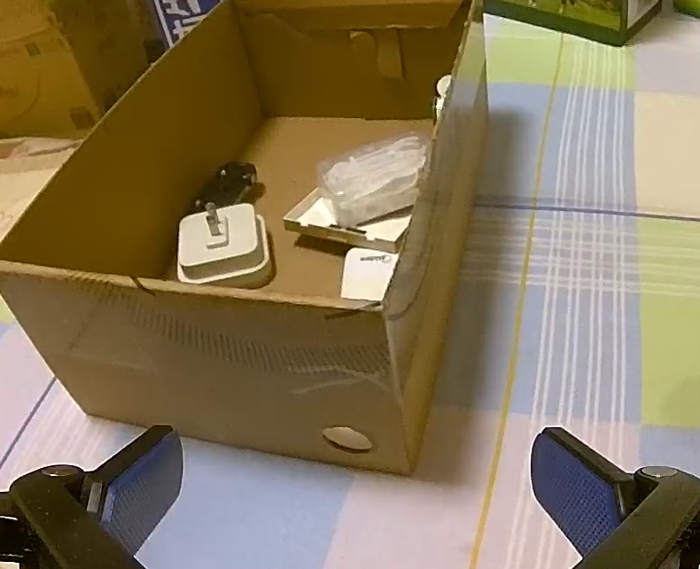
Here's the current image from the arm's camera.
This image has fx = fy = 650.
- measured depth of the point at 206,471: 0.350 m
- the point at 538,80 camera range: 0.582 m
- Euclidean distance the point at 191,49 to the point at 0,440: 0.316 m
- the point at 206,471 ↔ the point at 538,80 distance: 0.453 m
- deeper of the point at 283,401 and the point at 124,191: The point at 124,191
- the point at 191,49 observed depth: 0.475 m
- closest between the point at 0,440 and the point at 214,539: The point at 214,539
